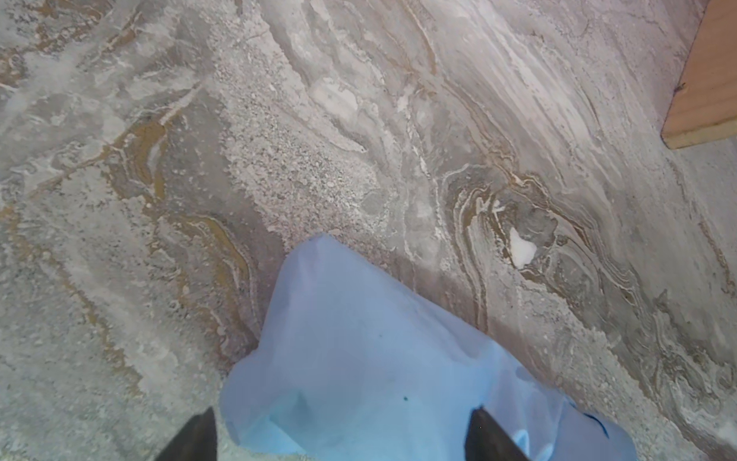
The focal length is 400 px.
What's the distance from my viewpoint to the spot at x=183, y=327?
147 mm.
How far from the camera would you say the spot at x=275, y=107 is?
171 mm.
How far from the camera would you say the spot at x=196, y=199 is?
152 mm.
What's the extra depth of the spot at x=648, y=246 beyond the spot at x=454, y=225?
74 mm.
